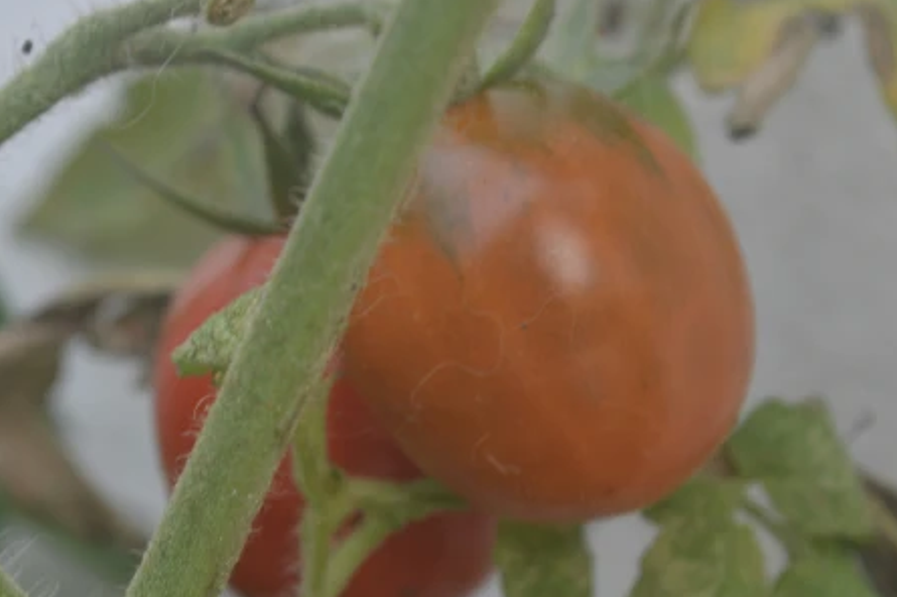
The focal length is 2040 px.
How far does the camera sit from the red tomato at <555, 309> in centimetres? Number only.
21.2

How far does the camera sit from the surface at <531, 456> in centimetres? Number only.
21.6

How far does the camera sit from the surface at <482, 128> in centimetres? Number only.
21.9

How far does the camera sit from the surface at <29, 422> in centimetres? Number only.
34.2

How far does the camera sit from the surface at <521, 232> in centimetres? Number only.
21.3

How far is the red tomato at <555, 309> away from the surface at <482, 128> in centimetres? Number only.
2.2

